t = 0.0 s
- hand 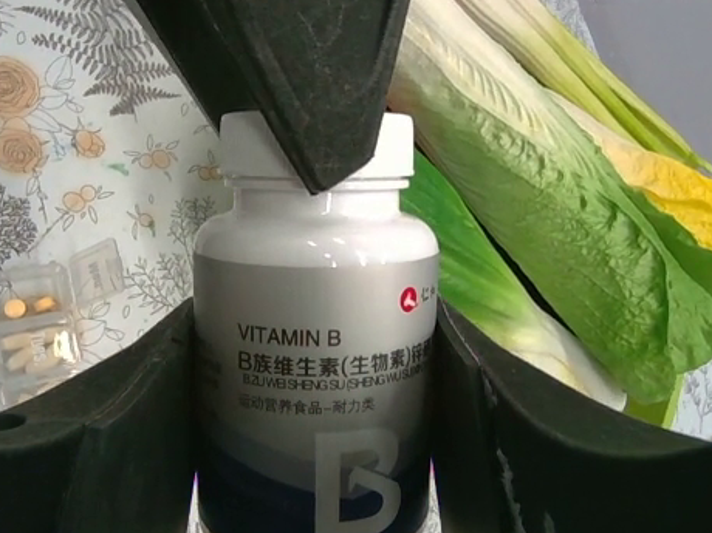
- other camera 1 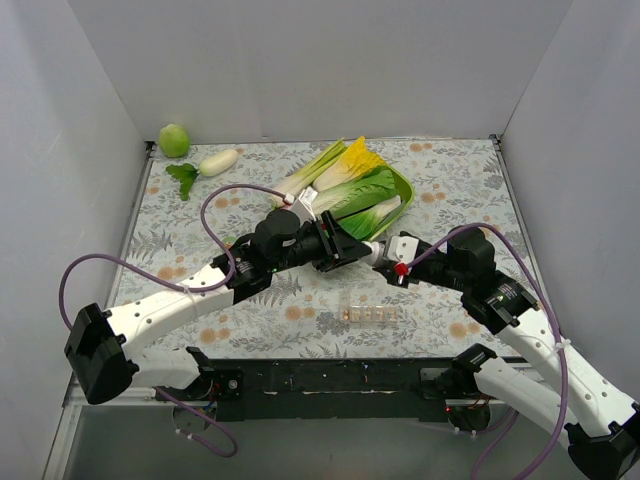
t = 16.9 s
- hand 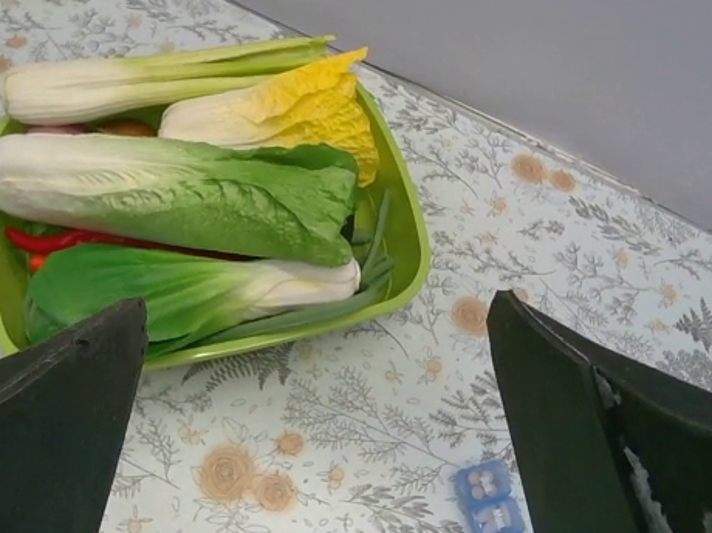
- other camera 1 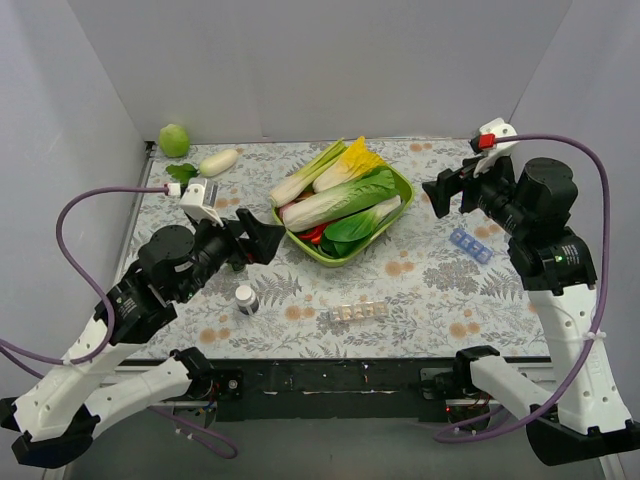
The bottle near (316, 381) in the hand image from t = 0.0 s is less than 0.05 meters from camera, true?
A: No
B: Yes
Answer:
A
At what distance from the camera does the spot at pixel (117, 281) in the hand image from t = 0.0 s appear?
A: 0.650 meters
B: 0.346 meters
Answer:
B
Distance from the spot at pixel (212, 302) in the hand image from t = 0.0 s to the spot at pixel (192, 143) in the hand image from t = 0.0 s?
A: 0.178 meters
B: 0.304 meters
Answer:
B
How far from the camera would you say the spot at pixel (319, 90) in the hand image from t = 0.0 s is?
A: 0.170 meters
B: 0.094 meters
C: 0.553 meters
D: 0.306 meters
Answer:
B
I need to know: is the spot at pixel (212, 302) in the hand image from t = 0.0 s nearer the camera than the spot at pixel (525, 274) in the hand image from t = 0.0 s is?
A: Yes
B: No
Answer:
A
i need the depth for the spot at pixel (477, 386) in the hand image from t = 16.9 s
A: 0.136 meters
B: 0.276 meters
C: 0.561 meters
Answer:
C
